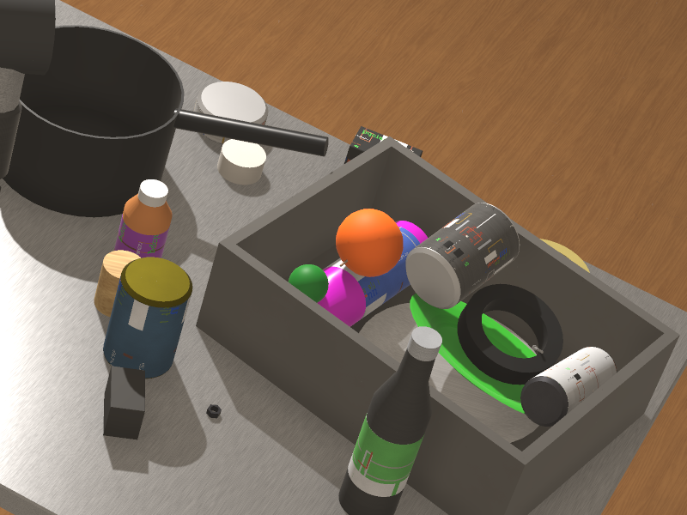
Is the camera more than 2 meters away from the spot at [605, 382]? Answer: yes
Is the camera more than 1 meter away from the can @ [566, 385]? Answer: yes
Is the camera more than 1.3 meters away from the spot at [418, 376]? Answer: yes
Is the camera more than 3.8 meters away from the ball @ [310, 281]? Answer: no
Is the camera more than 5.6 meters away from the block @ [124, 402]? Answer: no
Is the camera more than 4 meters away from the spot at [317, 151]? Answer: no
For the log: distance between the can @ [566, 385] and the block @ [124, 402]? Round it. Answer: 0.4 meters
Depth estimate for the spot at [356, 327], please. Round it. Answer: 2.6 meters
